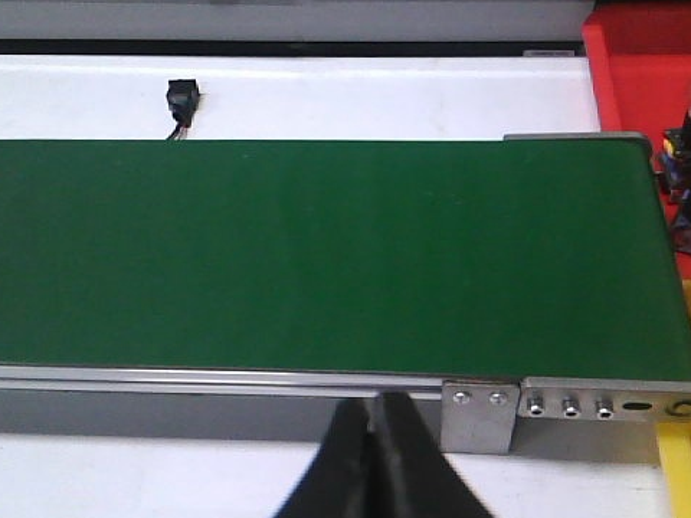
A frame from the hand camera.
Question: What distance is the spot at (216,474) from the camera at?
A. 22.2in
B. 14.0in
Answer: B

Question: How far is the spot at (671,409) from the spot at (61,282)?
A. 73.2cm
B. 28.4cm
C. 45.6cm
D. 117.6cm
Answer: B

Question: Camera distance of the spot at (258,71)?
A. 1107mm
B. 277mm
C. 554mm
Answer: C

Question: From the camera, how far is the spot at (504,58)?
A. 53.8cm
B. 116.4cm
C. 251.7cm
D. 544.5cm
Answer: A

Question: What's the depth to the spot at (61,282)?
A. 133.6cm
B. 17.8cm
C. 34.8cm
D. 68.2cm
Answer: C

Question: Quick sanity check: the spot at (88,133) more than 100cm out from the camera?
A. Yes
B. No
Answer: B

